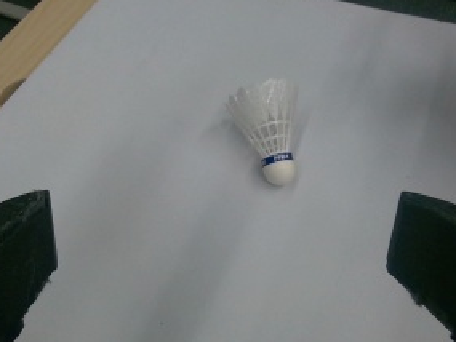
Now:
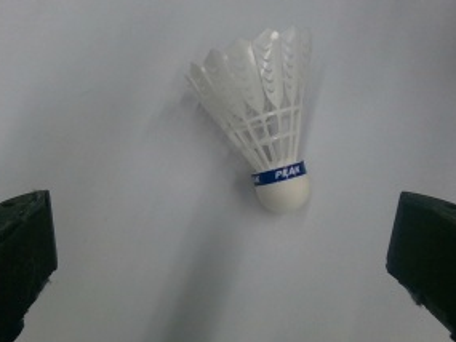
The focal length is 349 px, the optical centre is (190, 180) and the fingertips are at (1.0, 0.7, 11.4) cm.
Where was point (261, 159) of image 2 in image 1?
[266, 150]
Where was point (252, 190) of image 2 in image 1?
[260, 170]
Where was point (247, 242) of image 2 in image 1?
[252, 207]
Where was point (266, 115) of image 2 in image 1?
[269, 124]
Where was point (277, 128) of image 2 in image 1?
[275, 131]
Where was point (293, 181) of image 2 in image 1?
[284, 162]
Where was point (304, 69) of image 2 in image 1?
[292, 101]
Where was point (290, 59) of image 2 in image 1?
[283, 94]
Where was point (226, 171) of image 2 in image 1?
[246, 163]
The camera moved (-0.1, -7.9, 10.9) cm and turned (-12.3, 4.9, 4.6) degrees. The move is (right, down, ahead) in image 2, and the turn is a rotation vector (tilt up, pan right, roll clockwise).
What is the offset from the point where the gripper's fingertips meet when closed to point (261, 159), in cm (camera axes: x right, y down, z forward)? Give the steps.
Match in image 1: (266, 150)
Lens distortion: small
Without the rotation = (266, 150) rotated by (12.3, -4.9, -4.6) degrees = (232, 68)
Disparity in y = 68 - 159 = -91 px
Pixels from centre = 68 - 180 = -112 px
Depth = (focal length × move down - pixels from centre × move ahead) / disparity = (349 × (-7.9) - (-112) × 10.9) / (-91) = (-2757.1 - (-1220.8)) / (-91) = -1536.3 / (-91) = 16.9 cm
Right of the camera = (x - centre x) × depth / focal length = (261 - 190) × 16.9 / 349 = 3.4 cm
Down from the camera = (y - centre y) × depth / focal length = (159 - 180) × 16.9 / 349 = -1.0 cm
From the fingertips = (right, down, depth) - fingertips = (3.4, -1.0, 16.9) - (1.0, 0.7, 11.4) = (2.4, -1.7, 5.5) cm
Is that point where the fingertips would close? no
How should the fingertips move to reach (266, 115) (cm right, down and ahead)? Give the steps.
Match in image 1: (269, 124)
Lens distortion: small
Without the rotation = (269, 124) rotated by (12.3, -4.9, -4.6) degrees = (234, 39)
Disparity in y = 39 - 115 = -76 px
Pixels from centre = 39 - 180 = -141 px
Depth = (focal length × move down - pixels from centre × move ahead) / disparity = (349 × (-7.9) - (-141) × 10.9) / (-76) = (-2757.1 - (-1536.9)) / (-76) = -1220.2 / (-76) = 16.1 cm
Right of the camera = (x - centre x) × depth / focal length = (266 - 190) × 16.1 / 349 = 3.5 cm
Down from the camera = (y - centre y) × depth / focal length = (115 - 180) × 16.1 / 349 = -3.0 cm
From the fingertips = (right, down, depth) - fingertips = (3.5, -3.0, 16.1) - (1.0, 0.7, 11.4) = (2.5, -3.7, 4.7) cm
Is that point where the fingertips would close? no
